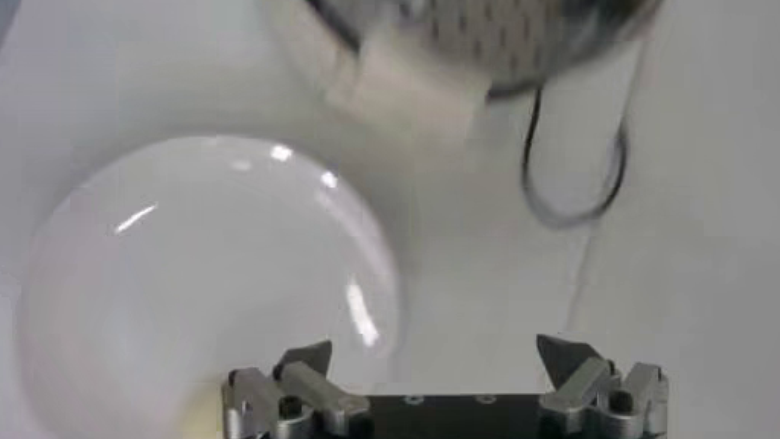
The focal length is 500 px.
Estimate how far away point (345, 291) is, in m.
0.481
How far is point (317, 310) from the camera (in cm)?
47.4
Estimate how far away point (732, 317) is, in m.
0.661
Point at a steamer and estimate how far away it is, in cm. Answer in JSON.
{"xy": [457, 5], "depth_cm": 36.8}
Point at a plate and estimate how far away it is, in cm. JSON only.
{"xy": [154, 326], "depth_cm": 42.8}
